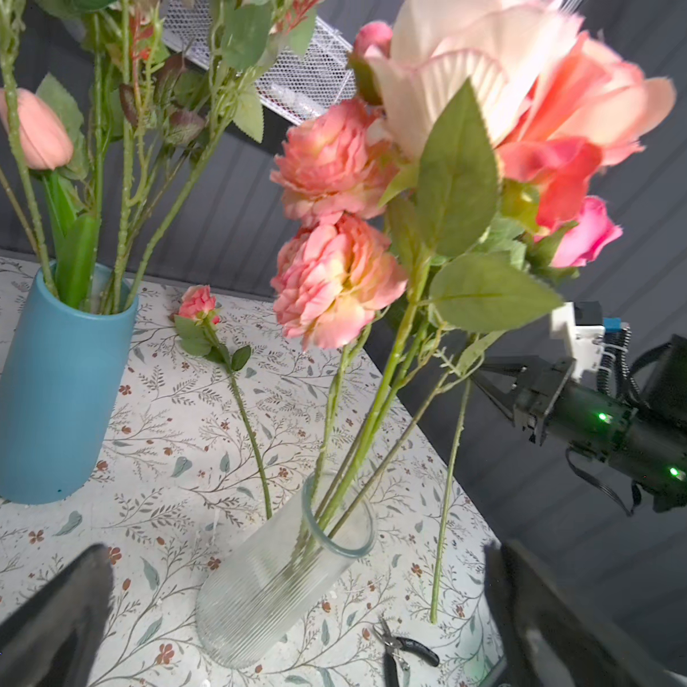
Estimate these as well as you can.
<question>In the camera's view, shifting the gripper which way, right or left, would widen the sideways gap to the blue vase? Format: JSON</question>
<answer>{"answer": "right"}</answer>
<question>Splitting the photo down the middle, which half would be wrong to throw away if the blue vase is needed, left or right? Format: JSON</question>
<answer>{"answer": "left"}</answer>
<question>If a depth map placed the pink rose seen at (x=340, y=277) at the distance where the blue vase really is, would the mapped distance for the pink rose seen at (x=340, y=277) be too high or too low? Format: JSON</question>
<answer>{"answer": "too high"}</answer>
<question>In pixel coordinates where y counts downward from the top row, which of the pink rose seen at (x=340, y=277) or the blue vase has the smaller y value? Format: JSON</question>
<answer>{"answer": "the pink rose"}</answer>
